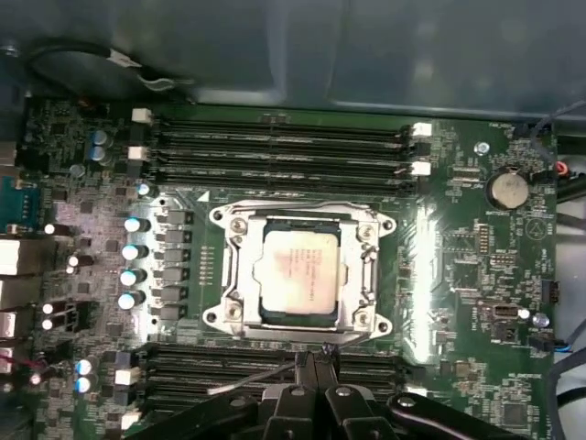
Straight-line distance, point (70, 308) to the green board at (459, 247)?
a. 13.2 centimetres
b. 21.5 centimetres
b
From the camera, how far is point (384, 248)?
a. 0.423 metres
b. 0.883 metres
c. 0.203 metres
c
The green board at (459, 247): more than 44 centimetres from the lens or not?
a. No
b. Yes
a
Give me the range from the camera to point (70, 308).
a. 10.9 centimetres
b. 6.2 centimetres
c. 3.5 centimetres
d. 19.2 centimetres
d
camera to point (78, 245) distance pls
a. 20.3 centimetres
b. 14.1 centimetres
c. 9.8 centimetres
a
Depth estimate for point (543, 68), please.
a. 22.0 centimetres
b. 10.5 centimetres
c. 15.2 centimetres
c
